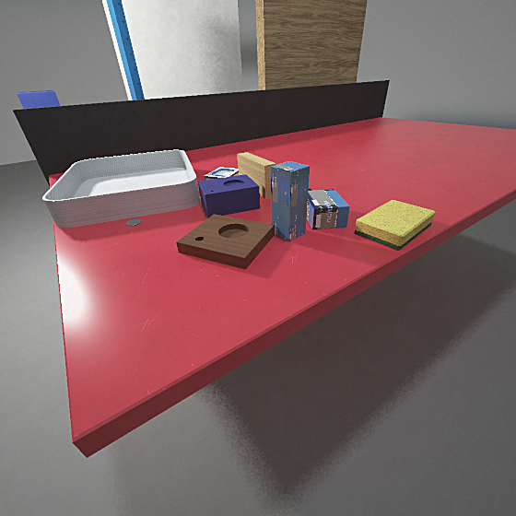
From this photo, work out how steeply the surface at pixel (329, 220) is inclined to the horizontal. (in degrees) 90
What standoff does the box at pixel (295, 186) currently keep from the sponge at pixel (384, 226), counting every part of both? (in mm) 74
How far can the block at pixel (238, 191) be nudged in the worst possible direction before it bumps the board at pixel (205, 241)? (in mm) 27
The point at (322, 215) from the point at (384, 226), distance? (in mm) 89
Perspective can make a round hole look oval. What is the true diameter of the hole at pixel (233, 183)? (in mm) 39
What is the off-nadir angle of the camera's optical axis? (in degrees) 56
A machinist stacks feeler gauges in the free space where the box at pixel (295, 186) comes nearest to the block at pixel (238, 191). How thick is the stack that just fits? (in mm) 86
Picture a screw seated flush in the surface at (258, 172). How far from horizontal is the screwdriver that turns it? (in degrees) 0
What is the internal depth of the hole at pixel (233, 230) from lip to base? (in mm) 9
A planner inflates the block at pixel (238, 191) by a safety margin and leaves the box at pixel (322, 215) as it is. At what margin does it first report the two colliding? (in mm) 77
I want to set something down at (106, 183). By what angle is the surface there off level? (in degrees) 0
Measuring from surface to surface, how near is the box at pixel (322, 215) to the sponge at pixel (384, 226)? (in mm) 19
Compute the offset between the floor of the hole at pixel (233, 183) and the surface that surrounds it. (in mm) 5
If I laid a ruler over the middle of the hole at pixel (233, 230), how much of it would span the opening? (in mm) 45
